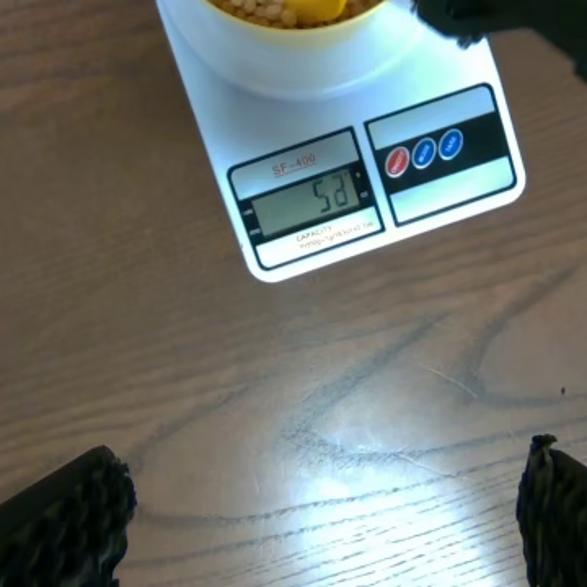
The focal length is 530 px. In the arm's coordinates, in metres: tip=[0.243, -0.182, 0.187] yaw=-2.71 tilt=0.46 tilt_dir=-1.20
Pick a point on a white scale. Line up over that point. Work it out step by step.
White scale: pixel (356, 180)
Going straight down, the gripper lands at: (312, 356)
Offset right in the picture ≈ 0.020 m
Offset up in the picture ≈ 0.092 m
Picture right, in the arm's axes = (cos(yaw), sin(yaw)) = (cos(-2.71), sin(-2.71)) = (-0.908, -0.418)
Picture up, in the arm's axes = (-sin(yaw), cos(yaw)) = (0.418, -0.908)
Move = offset right × picture right + offset up × picture up = 0.020 × (-0.908, -0.418) + 0.092 × (0.418, -0.908) = (0.020, -0.092) m
Target = tip + move = (0.243, -0.182) + (0.020, -0.092) = (0.263, -0.274) m
Distance to move = √(0.020² + (-0.092)²) = 0.094 m
Already lined up (within 0.02 m)? 0.094 ≥ 0.02, so no
